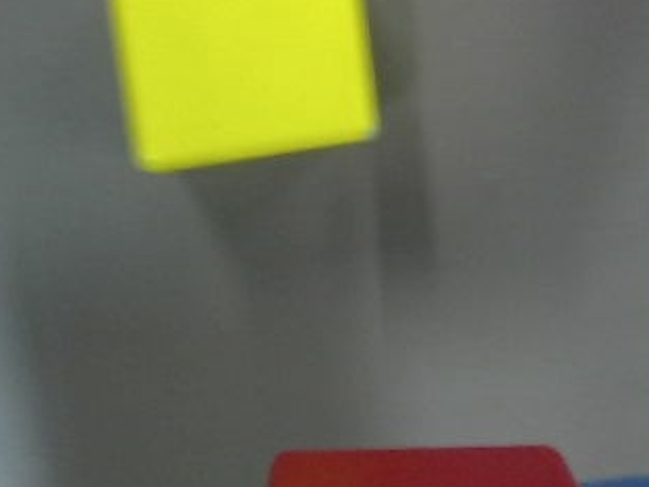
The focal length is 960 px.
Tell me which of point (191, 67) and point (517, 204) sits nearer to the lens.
point (191, 67)
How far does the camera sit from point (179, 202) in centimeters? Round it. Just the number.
24
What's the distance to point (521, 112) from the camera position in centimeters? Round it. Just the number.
24
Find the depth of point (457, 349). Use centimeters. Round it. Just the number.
25
